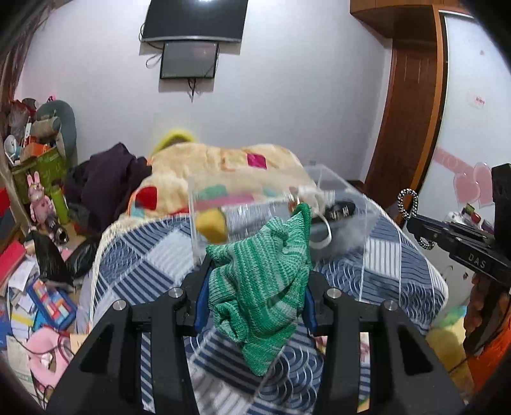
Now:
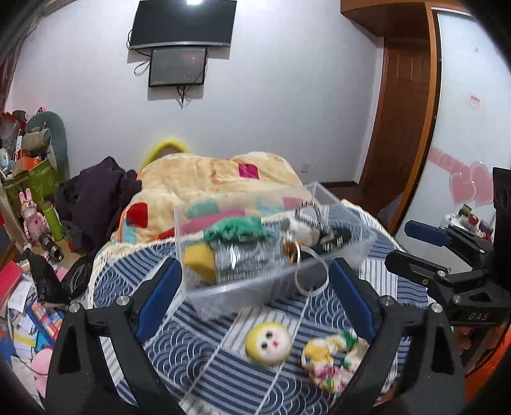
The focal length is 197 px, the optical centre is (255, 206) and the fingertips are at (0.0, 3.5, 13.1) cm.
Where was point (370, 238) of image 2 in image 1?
[375, 214]
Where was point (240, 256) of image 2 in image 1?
[251, 217]
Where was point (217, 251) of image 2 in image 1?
[228, 214]
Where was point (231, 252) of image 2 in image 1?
[242, 214]
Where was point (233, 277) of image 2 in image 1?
[243, 236]
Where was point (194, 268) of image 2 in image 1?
[205, 233]
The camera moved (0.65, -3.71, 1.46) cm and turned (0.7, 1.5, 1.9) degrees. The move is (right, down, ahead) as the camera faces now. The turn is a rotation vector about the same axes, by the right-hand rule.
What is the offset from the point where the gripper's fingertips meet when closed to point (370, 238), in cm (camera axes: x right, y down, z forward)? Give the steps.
In image 1: (375, 214)
Lens distortion: too large to triangulate
Depth by eye ≈ 23.3 cm
Right of the camera ≈ 15.6 cm
Down from the camera ≈ 4.4 cm
Offset = (right, down, depth) - fingertips = (15.6, 4.4, 23.3) - (0.0, 3.5, 13.1) = (15.6, 0.9, 10.2) cm
Between the fingers? no
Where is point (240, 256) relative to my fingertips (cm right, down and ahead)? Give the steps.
In image 1: (251, 217)
Lens distortion: small
Without the rotation = (251, 217) rotated by (-0.7, -1.5, -1.9) degrees = (246, 220)
Disparity in y = 220 - 256 = -36 px
Pixels from centre = 220 - 206 = 14 px
Depth = (focal length · move down - pixels from centre · move ahead) / disparity = (197 · (-3.71) - 14 · 1.46) / (-36) = (-730.87 - 20.44) / (-36) = -751.31 / (-36) = 20.9 cm
Right of the camera = (x - centre x) · depth / focal length = (240 - 255) · 20.9 / 197 = -1.6 cm
Down from the camera = (y - centre y) · depth / focal length = (256 - 206) · 20.9 / 197 = 5.3 cm
Offset = (right, down, depth) - fingertips = (-1.6, 5.3, 20.9) - (0.0, 3.5, 13.1) = (-1.6, 1.8, 7.8) cm
Between the fingers? no
